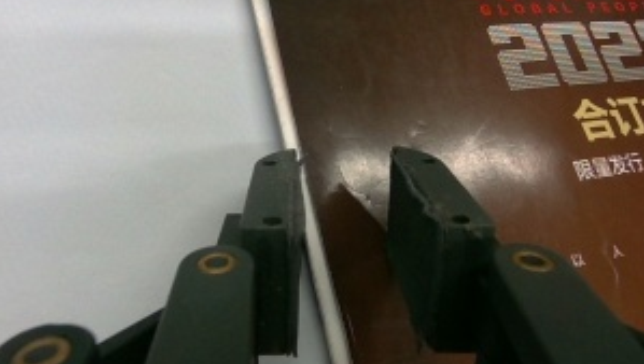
Along the optical axis, what's the offset from the spot at pixel (436, 326) to the spot at pixel (76, 177)?
[A] 0.095 m
[B] 0.028 m
[C] 0.063 m
[D] 0.042 m
Answer: [B]
How far from the camera would you say the spot at pixel (272, 108) is?
[A] 0.103 m
[B] 0.413 m
[C] 0.206 m
[D] 0.825 m
Answer: [A]
Tell me the distance between the camera and the spot at pixel (24, 136).
[A] 0.103 m
[B] 0.049 m
[C] 0.460 m
[D] 0.217 m
Answer: [A]
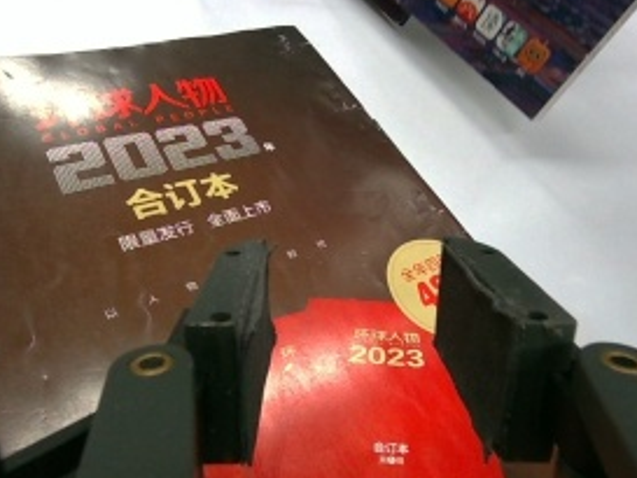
Along the optical axis, what's the offset from the spot at pixel (297, 441) to the spot at pixel (561, 152)?
[A] 0.073 m
[B] 0.134 m
Answer: [B]
How far from the camera would you say the spot at pixel (225, 204) is?
[A] 0.190 m
[B] 0.122 m
Answer: [A]
Tell me the distance between the camera and the spot at pixel (236, 75).
[A] 0.141 m
[B] 0.237 m
Answer: [B]
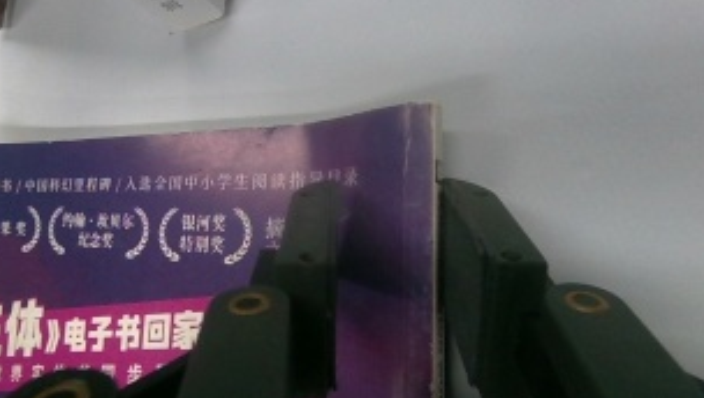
How far from the camera would you say the spot at pixel (262, 153) is?
[A] 0.125 m
[B] 0.084 m
Answer: [A]
Tell me the distance between the camera and the spot at pixel (223, 193).
[A] 0.589 m
[B] 0.275 m
[C] 0.128 m
[D] 1.262 m
Answer: [C]
